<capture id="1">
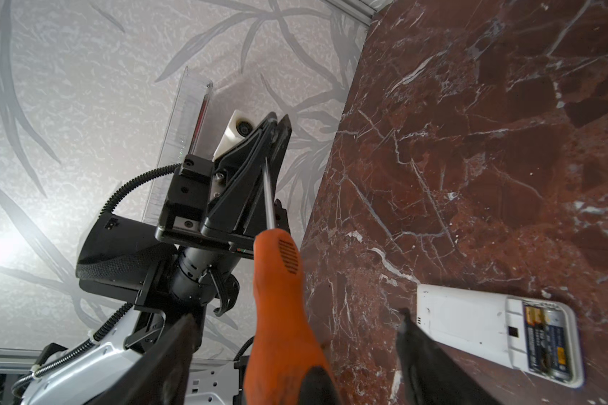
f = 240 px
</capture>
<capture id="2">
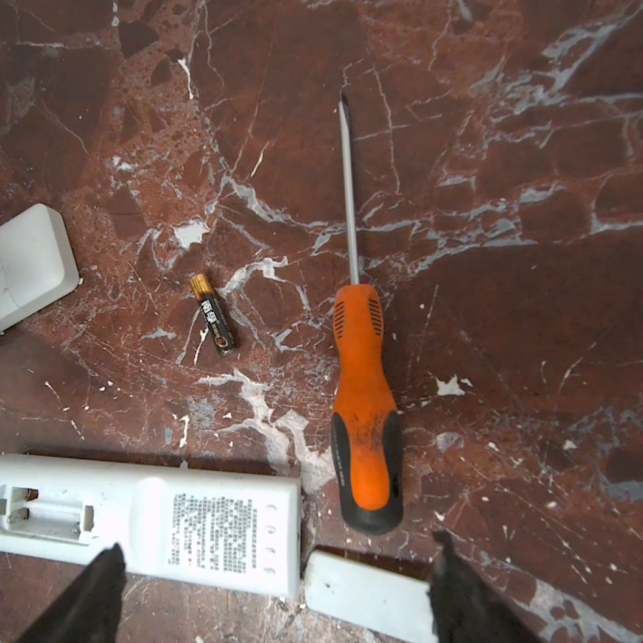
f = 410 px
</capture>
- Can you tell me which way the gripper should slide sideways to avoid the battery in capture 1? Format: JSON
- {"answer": "left"}
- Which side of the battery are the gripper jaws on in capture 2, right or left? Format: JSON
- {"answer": "right"}
